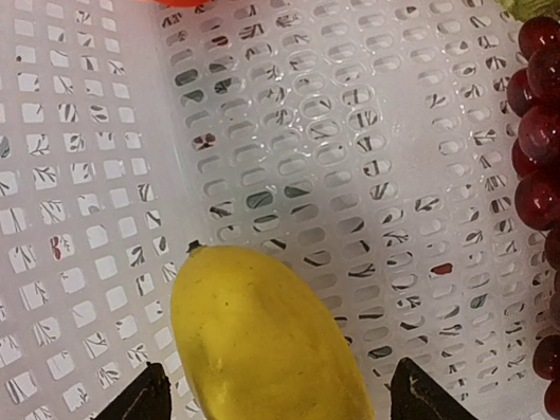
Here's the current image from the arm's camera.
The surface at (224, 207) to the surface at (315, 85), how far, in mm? 62mm
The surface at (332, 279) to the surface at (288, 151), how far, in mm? 55mm
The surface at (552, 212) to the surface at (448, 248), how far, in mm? 48mm
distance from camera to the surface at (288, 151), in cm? 14.2cm
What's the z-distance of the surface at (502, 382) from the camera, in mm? 141mm
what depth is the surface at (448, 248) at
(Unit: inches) 5.4in
